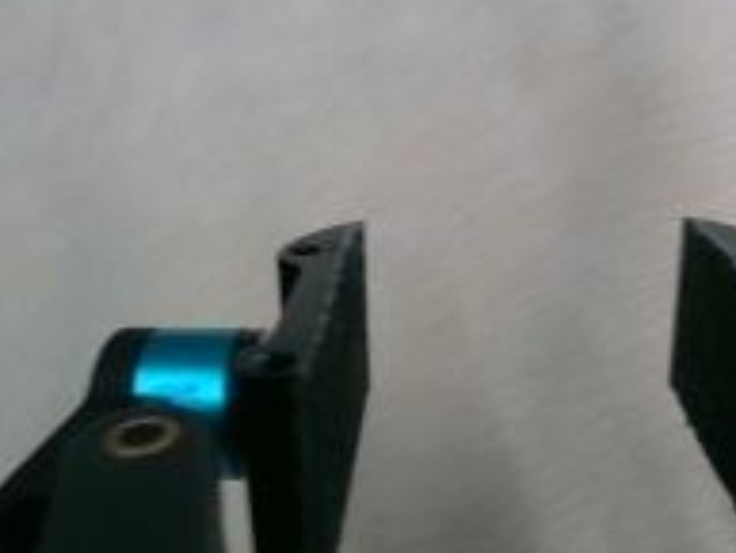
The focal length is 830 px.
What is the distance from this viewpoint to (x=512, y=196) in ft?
0.53

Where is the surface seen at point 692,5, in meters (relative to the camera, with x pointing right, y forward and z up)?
(0.072, 0.177, 0.060)

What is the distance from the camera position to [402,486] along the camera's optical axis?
0.14m

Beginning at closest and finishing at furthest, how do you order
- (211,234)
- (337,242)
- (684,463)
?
(337,242) → (684,463) → (211,234)

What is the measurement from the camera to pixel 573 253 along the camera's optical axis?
152mm

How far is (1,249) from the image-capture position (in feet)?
0.57

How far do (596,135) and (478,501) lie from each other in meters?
0.08

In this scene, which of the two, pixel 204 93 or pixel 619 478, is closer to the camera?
pixel 619 478

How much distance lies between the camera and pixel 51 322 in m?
0.17

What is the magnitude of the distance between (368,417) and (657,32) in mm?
105

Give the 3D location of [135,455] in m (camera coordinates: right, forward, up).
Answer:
(-0.018, 0.069, -0.014)

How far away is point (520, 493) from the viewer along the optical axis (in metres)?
0.13

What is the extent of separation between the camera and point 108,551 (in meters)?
0.06

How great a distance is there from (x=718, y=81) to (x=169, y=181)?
0.380 ft

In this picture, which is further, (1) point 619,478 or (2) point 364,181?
(2) point 364,181

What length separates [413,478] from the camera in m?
0.14

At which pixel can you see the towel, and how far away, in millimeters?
(585, 32), 178 millimeters

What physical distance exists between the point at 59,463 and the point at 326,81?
0.13m
